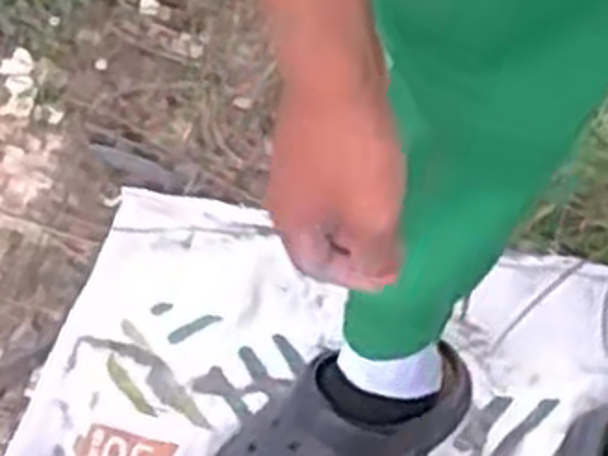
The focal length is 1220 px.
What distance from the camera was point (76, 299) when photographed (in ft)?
3.587

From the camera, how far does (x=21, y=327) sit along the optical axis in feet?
3.548

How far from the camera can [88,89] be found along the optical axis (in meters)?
1.232

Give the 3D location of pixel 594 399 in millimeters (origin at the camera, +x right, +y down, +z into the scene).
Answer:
(236, 141, 1022)

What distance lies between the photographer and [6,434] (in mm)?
1016

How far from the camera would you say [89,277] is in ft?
3.634

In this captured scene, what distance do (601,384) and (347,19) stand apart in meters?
0.612

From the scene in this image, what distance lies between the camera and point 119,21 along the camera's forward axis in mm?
1270

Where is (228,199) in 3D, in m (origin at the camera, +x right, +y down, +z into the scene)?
(-0.071, -0.027, 1.144)

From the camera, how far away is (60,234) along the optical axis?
1151 mm

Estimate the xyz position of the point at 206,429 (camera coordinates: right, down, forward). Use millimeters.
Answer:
(-81, 167, 1004)

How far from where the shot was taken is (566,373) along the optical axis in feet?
3.376

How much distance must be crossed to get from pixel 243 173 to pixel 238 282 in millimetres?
122

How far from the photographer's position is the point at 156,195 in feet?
3.777

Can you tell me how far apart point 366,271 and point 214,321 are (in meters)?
0.493

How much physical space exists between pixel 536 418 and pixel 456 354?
0.085 meters
